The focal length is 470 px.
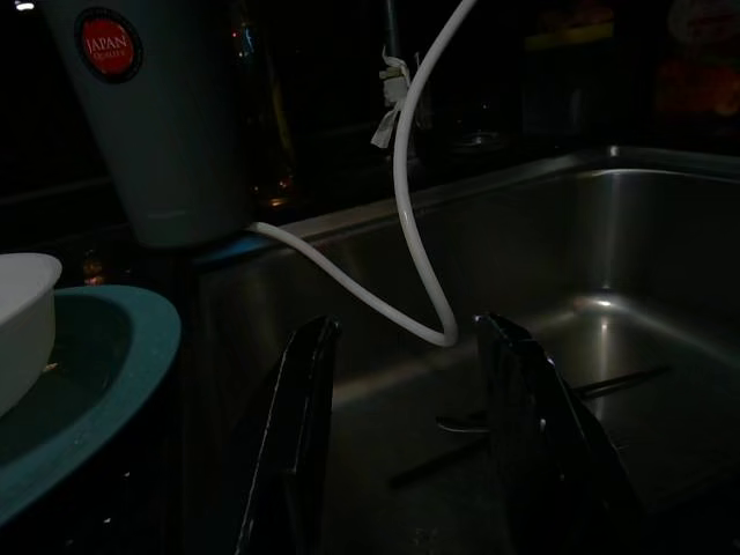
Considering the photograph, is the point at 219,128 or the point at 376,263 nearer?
the point at 219,128

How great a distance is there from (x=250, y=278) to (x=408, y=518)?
24.8cm

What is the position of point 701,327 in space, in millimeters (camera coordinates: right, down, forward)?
(356, 58, 508)

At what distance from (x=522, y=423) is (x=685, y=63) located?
629mm

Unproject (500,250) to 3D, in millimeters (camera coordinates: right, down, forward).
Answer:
(145, -27, 540)

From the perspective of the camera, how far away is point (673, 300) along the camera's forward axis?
1.752 ft

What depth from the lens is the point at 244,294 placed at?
0.420 meters

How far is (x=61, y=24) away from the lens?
33.1 cm

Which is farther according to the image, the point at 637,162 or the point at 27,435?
the point at 637,162

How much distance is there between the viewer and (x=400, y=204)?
354mm

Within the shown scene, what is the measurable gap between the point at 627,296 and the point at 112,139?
569mm

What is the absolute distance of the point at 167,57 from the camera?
0.346m

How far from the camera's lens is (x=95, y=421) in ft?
0.557

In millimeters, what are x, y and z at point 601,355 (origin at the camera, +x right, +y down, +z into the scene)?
(264, 94, 542)

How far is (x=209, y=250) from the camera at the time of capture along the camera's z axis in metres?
0.432

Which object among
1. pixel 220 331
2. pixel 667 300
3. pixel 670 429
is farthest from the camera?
pixel 667 300

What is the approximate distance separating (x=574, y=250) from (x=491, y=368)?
524 mm

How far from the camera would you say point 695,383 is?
0.482 m

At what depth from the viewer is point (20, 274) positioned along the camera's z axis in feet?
0.755

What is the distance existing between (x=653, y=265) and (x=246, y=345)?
46.0 centimetres

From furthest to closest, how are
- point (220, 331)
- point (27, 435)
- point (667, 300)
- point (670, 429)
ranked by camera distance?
1. point (667, 300)
2. point (670, 429)
3. point (220, 331)
4. point (27, 435)

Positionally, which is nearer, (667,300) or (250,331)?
(250,331)

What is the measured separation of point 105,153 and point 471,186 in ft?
1.160
